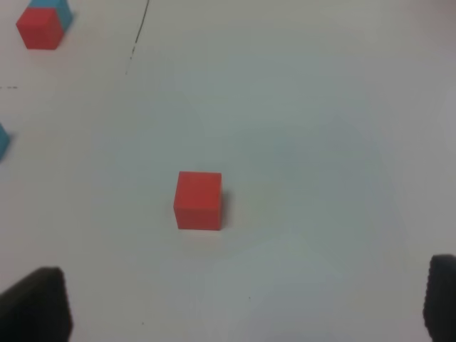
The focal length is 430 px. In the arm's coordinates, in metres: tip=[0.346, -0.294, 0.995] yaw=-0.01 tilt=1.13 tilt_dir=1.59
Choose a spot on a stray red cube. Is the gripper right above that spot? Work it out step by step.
Stray red cube: pixel (199, 200)
Where the gripper would land: below the picture
Error right in the picture ≈ -0.032 m
Error up in the picture ≈ 0.180 m
Picture right, in the arm's axes = (cos(yaw), sin(yaw)) = (cos(-0.01), sin(-0.01)) = (1.000, -0.010)
Picture up, in the arm's axes = (-sin(yaw), cos(yaw)) = (0.010, 1.000)
Move = error right × picture right + error up × picture up = -0.032 × (1.000, -0.010) + 0.180 × (0.010, 1.000) = (-0.030, 0.180) m
New position = tip + move = (0.346, -0.294) + (-0.030, 0.180) = (0.316, -0.114) m
Length of the move = √((-0.030)² + 0.180²) = 0.182 m
Lined up (within 0.02 m)? 0.182 ≥ 0.02, so no
